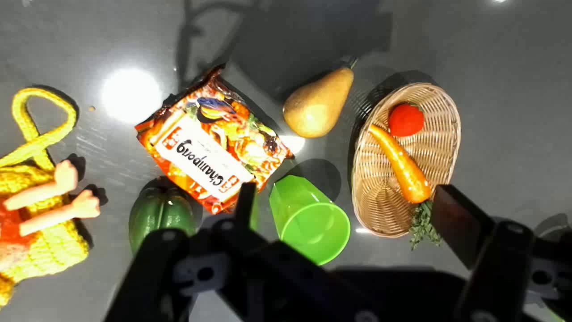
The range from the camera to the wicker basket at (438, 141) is 48.3 centimeters.
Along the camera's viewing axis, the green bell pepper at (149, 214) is 37.1 centimeters out.
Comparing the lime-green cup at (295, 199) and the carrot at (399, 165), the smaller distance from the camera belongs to the lime-green cup.
